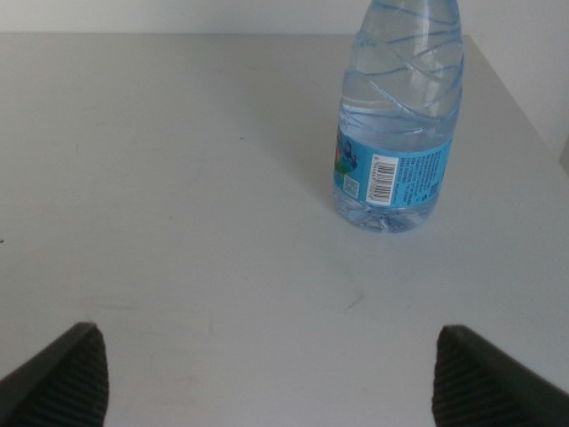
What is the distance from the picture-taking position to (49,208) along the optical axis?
35.6 cm

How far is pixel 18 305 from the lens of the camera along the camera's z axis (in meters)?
0.292

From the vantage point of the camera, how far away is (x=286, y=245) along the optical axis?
13.43 inches

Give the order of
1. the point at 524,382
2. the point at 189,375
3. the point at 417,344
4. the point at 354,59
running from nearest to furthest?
the point at 524,382, the point at 189,375, the point at 417,344, the point at 354,59

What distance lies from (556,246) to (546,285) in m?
0.038

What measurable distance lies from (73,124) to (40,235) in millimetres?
136

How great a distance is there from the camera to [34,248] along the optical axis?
0.326 metres

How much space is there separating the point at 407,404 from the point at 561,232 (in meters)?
0.171

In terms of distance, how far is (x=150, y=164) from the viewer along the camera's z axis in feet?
1.314

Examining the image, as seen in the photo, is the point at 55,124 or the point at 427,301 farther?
the point at 55,124

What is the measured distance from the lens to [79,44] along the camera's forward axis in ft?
1.849

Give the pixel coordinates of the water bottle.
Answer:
(398, 117)

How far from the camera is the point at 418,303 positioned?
0.309 metres

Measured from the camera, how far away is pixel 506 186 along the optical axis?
39.8cm

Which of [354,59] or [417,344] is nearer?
[417,344]

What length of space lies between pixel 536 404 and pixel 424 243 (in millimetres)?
267

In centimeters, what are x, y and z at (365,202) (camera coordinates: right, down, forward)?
(4.8, -0.7, 33.1)

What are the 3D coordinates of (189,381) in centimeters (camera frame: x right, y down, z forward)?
(-4.6, 8.1, 26.3)
